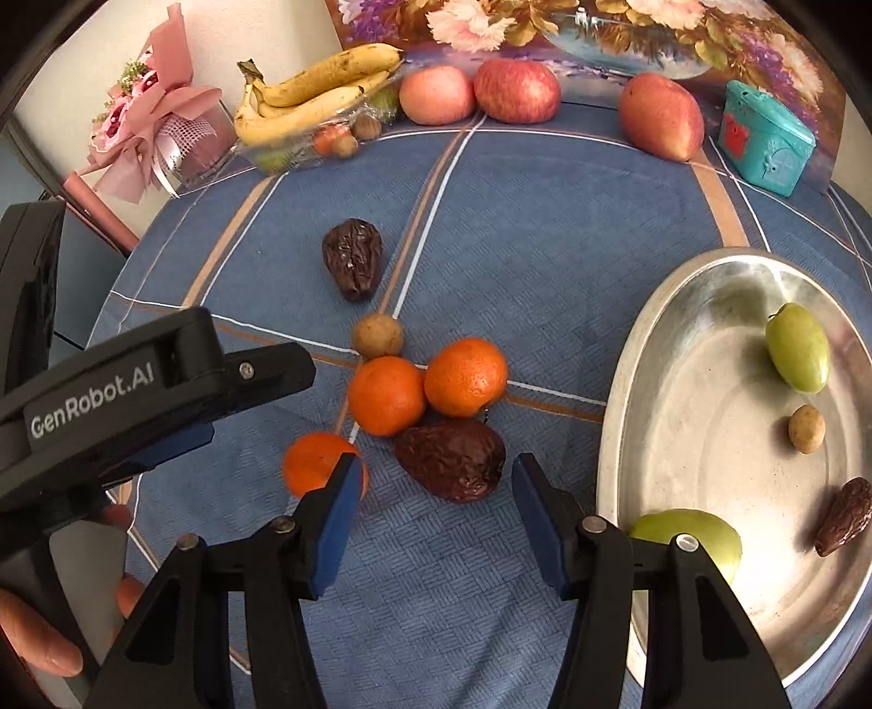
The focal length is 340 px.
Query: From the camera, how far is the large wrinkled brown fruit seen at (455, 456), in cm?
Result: ~12.3 cm
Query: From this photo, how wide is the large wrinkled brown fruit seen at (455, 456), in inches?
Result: ~1.6 in
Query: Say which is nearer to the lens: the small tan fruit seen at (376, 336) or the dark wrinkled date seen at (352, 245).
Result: the small tan fruit
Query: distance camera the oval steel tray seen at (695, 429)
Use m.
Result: ~0.120 m
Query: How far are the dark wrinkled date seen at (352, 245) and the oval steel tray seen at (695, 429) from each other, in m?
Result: ~0.208 m
